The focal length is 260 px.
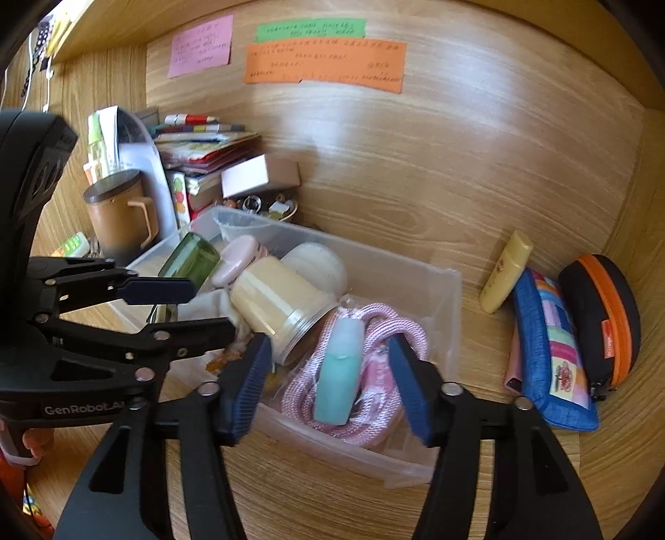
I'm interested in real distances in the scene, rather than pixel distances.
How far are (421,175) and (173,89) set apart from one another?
1.425ft

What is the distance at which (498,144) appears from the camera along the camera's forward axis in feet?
0.676

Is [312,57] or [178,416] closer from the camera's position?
[178,416]

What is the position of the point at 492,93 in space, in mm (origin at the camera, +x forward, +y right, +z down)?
(175, 172, -192)

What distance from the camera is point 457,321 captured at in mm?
156

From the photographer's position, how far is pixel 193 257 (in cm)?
20.6

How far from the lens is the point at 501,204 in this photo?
24.2 centimetres

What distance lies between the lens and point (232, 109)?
0.298 meters

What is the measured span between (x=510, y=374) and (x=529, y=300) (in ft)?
0.259

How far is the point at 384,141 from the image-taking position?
26.0 centimetres

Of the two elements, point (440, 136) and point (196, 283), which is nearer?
point (196, 283)

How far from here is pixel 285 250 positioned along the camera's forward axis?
9.96 inches

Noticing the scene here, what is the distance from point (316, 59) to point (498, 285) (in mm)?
340

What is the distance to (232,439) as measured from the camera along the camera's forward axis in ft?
0.197

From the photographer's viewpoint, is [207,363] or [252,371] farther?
[207,363]

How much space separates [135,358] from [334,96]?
308 millimetres

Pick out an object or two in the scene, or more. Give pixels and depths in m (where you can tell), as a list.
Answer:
- pink rope (374, 332)
- teal bottle (339, 374): 0.151 m
- clear plastic bin (416, 286)
- yellow tube (505, 274): 0.237 m
- brown mug (116, 216): 0.233 m
- cream jar (283, 303): 0.173 m

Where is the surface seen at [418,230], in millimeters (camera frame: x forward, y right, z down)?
(305, 114, -58)
